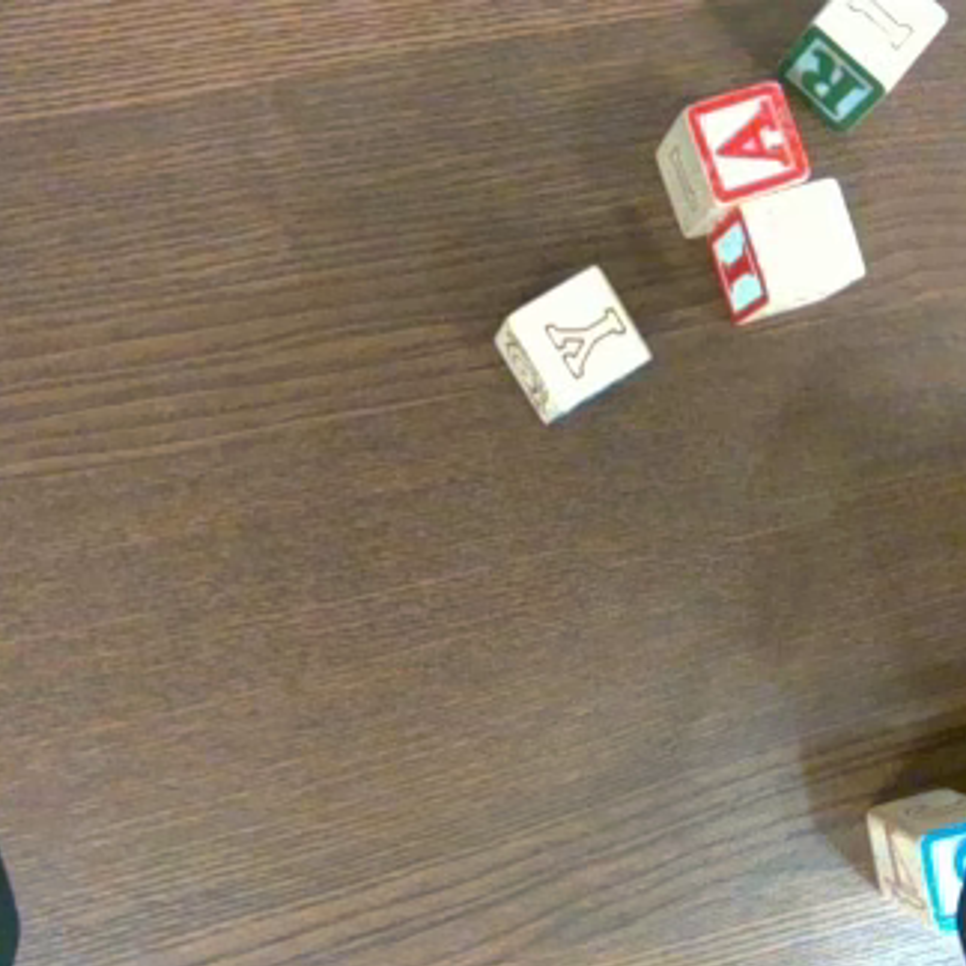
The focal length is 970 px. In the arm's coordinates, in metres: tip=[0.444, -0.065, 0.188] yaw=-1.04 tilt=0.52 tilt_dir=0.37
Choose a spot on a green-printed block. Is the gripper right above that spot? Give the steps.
Green-printed block: pixel (827, 76)
Where the gripper would land: (429, 686)
Offset right in the picture ≈ 0.116 m
Offset up in the picture ≈ 0.184 m
Picture right, in the arm's axes = (cos(yaw), sin(yaw)) = (cos(-1.04), sin(-1.04)) = (0.506, -0.862)
Picture up, in the arm's axes = (-sin(yaw), cos(yaw)) = (0.862, 0.506)
Move = offset right × picture right + offset up × picture up = 0.116 × (0.506, -0.862) + 0.184 × (0.862, 0.506) = (0.217, -0.007) m
New position = tip + move = (0.444, -0.065) + (0.217, -0.007) = (0.661, -0.072) m
Length of the move = √(0.217² + (-0.007)²) = 0.217 m
Lined up (within 0.02 m)? 0.217 ≥ 0.02, so no
